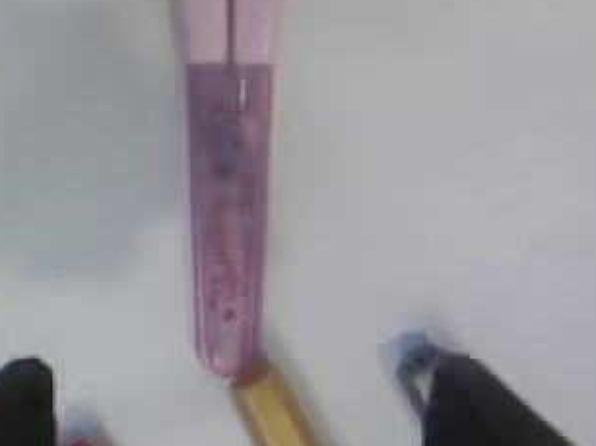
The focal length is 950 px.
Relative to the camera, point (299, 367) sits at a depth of 8 in.
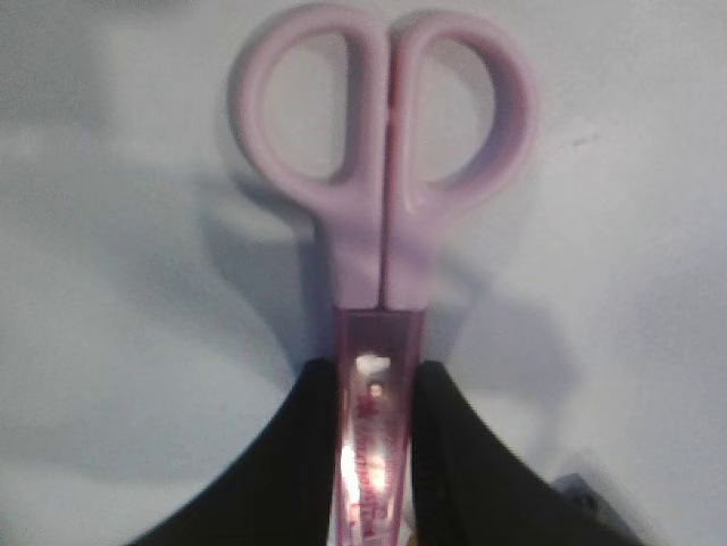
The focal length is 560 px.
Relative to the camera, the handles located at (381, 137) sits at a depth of 4 in.
